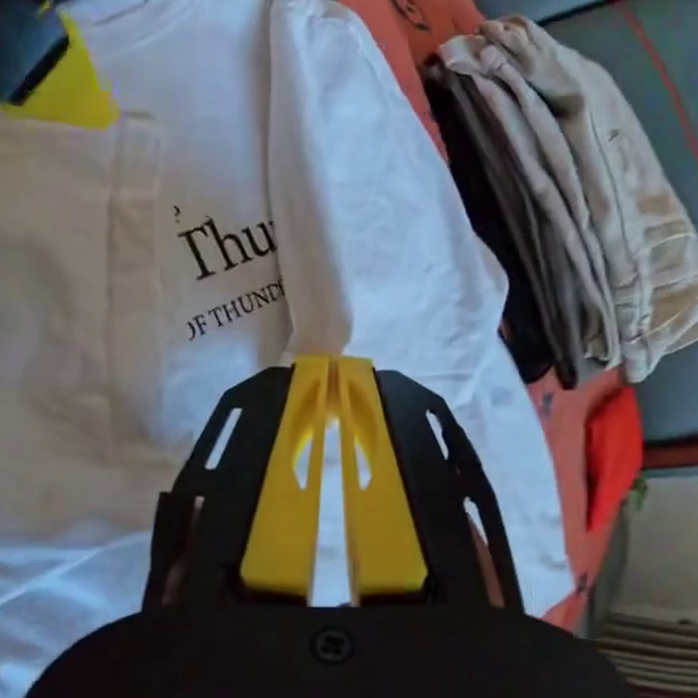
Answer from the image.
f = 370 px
The camera depth at the red cloth @ (615,449) is 557 mm.
The camera sees the spot at (398,46) at a depth of 326 mm.
From the lens, the spot at (186,133) is about 169 mm away.
The actual distance between the red cloth @ (615,449) and the spot at (552,306) is close to 405 mm.
